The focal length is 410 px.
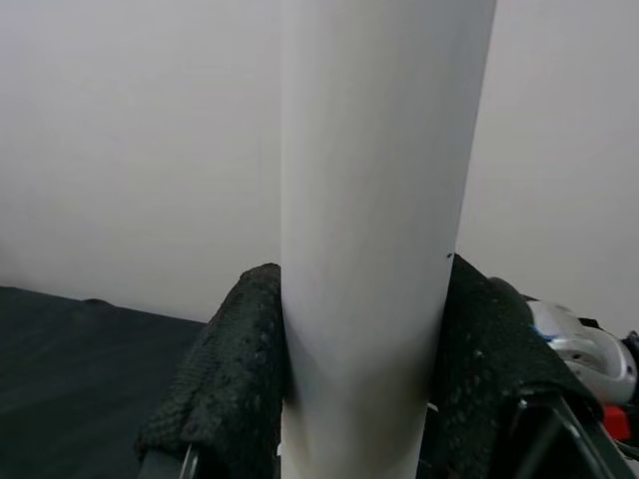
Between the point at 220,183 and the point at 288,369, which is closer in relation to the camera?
the point at 288,369

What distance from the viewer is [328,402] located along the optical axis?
7.5cm

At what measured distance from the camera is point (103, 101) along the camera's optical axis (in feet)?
1.468

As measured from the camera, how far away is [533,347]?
0.060m

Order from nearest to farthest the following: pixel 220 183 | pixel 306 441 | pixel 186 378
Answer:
pixel 186 378
pixel 306 441
pixel 220 183

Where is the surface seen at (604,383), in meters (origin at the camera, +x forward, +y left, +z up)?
(0.239, -0.166, -0.086)

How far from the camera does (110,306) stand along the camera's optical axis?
555 mm

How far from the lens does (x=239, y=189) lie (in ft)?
1.544

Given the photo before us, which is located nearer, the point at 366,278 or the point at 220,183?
the point at 366,278

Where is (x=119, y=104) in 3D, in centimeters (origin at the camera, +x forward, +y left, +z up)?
(44.6, 22.6, 14.9)

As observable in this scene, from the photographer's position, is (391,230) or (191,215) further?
(191,215)

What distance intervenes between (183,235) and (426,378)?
1.550 ft

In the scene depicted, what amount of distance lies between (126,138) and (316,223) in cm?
47.1

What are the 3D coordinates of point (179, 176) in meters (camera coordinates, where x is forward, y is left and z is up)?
(0.474, 0.169, 0.073)

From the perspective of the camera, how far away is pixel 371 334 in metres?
0.067

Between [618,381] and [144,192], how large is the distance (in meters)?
0.485

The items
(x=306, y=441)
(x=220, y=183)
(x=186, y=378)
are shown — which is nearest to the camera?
(x=186, y=378)

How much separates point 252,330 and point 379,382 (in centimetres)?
2.5

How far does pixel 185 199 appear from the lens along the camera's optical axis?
48.6 cm

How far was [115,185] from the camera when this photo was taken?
1.609ft

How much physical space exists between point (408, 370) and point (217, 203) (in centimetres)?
43.9

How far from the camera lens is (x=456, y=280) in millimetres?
75

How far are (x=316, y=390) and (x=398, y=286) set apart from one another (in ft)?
0.088
